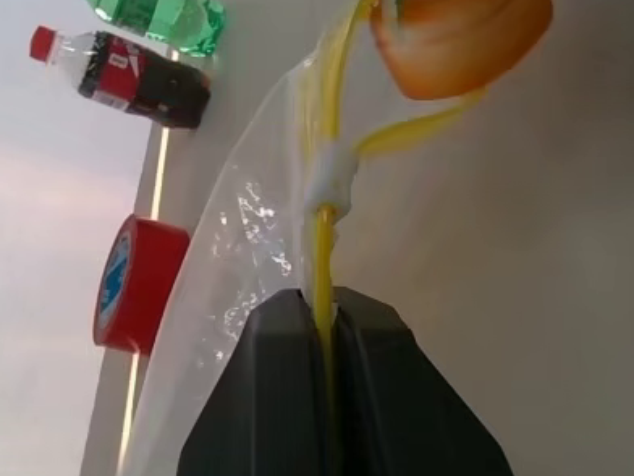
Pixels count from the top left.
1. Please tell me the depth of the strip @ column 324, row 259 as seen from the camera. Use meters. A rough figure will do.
The depth is 0.09 m.
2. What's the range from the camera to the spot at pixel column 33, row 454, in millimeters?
Its depth is about 808 mm.
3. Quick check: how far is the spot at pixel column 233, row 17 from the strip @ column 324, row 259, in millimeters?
Straight line: 567 mm.
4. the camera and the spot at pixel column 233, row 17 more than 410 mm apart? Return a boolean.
true
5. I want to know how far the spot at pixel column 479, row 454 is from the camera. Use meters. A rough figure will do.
Approximately 0.07 m.
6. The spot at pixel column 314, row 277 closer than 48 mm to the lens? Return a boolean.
false
